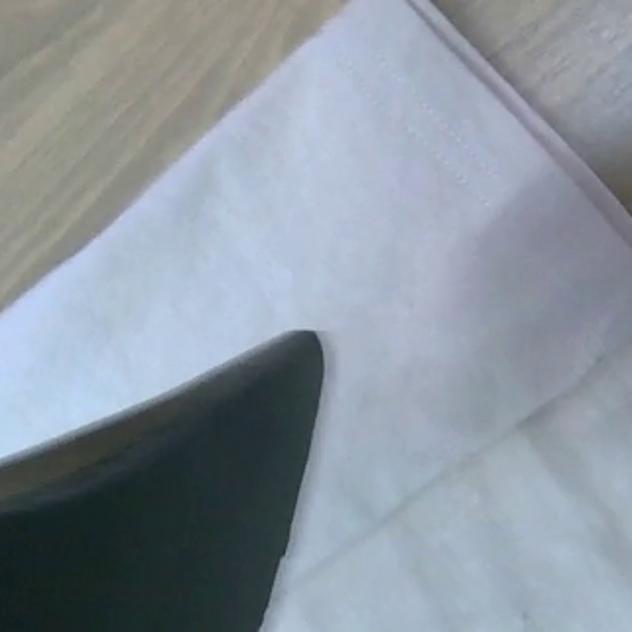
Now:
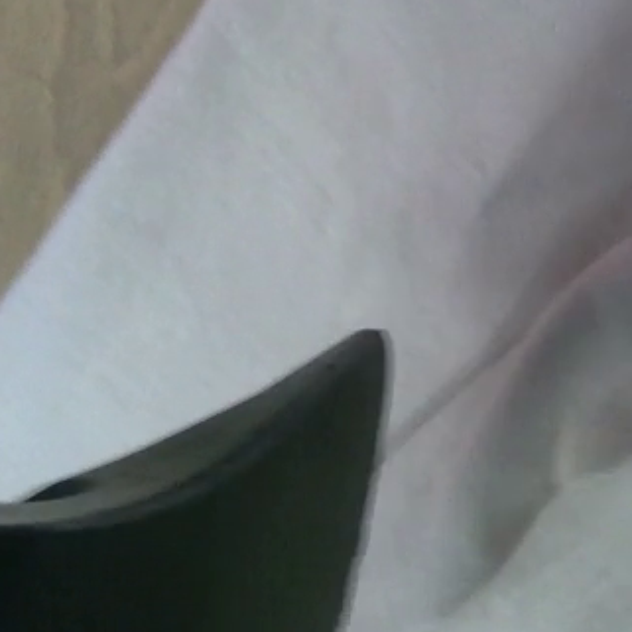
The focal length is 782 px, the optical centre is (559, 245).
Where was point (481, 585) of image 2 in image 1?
hidden
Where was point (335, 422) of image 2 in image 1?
on the gripper
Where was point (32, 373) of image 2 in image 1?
out of view
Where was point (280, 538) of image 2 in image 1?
on the gripper
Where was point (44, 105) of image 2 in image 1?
out of view
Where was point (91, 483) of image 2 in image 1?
on the gripper
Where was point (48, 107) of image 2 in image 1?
out of view
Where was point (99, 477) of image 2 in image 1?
on the gripper
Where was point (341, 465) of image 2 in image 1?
on the gripper
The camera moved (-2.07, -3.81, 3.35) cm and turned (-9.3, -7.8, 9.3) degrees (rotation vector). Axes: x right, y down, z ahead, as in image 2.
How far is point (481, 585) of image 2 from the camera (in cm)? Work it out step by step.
Same point in image 1: hidden, so can't triangulate
Estimated depth ≈ 20.8 cm
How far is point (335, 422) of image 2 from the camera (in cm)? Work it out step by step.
Same point in image 1: it moves with the camera, so can't triangulate
Estimated depth ≈ 11.7 cm
